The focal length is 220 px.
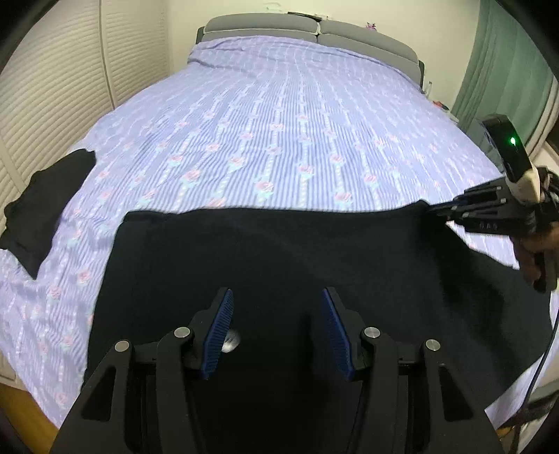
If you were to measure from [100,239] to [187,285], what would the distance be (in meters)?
0.17

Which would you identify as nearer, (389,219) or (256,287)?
(256,287)

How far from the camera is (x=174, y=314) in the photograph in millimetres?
135

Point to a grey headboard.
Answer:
[314,31]

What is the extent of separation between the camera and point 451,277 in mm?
178

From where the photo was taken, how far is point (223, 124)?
0.35 m

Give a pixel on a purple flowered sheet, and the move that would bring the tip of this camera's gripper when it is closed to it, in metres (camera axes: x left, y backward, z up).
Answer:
[279, 132], offset (0.000, -0.212, 0.214)

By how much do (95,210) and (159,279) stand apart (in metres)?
0.19

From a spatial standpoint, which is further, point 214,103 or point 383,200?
point 214,103

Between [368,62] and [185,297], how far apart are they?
1.65m

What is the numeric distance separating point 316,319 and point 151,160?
32.1 centimetres

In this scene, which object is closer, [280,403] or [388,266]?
[280,403]

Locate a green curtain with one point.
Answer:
[503,59]

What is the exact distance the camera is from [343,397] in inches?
4.37

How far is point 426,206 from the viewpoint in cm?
23.0

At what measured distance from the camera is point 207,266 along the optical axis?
0.16 meters

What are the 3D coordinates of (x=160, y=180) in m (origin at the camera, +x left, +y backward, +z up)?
(0.165, -0.258, 0.077)

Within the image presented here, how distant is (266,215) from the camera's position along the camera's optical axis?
205 mm

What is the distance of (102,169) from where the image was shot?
10.37 inches

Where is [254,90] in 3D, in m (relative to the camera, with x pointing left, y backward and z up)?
(0.068, -0.489, 0.399)
